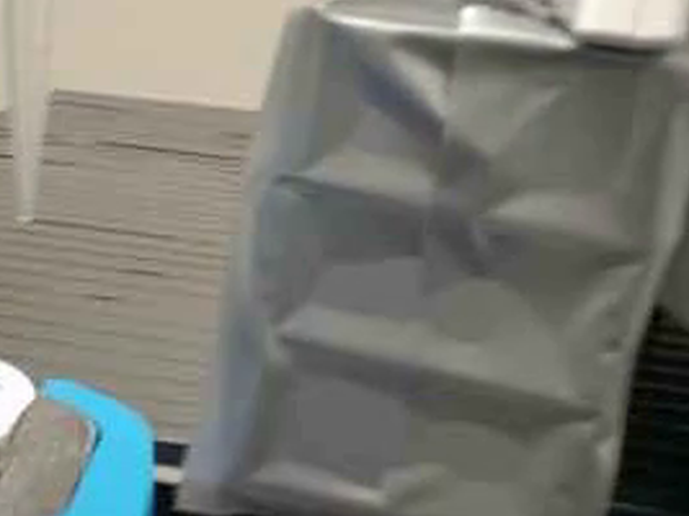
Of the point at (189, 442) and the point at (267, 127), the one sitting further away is the point at (189, 442).
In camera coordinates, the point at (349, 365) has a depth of 9.8 in.
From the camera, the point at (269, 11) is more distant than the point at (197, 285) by 15.3 in.
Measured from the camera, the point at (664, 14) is 8.4 in away.
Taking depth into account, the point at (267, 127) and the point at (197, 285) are 7.4 in apart.
